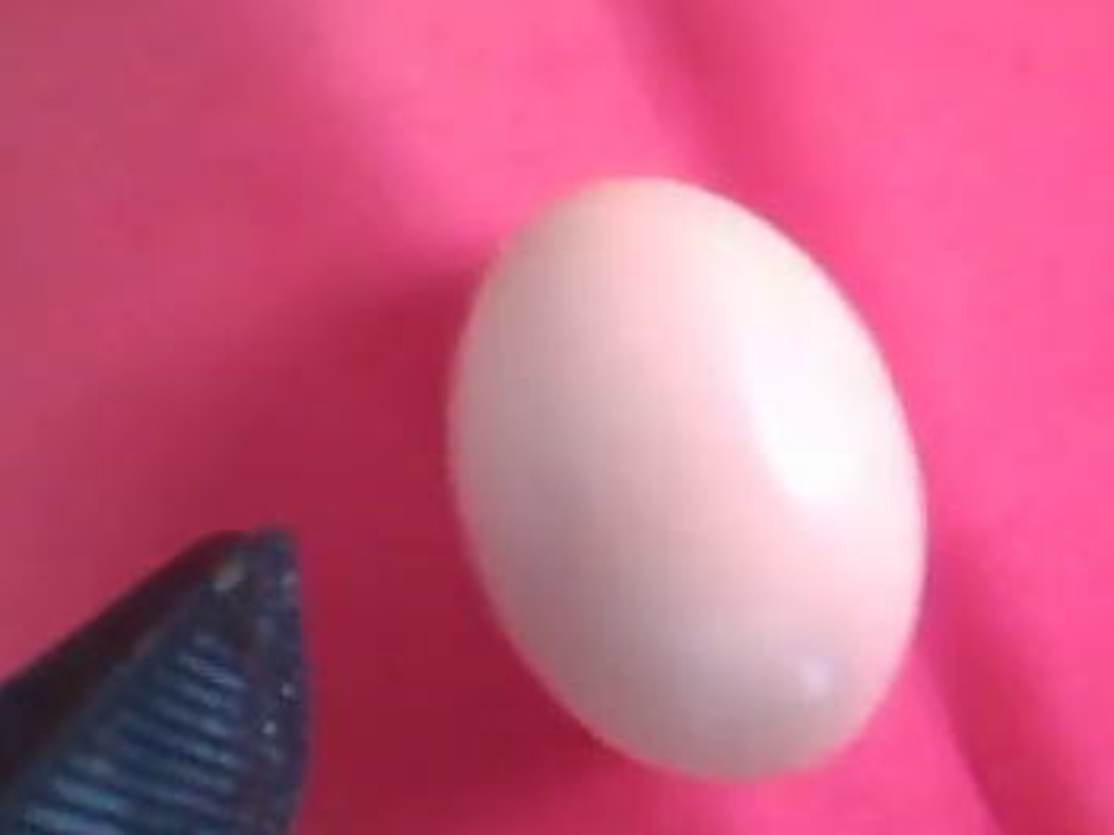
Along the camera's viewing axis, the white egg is 13 centimetres out.
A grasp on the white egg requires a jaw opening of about 4 centimetres.
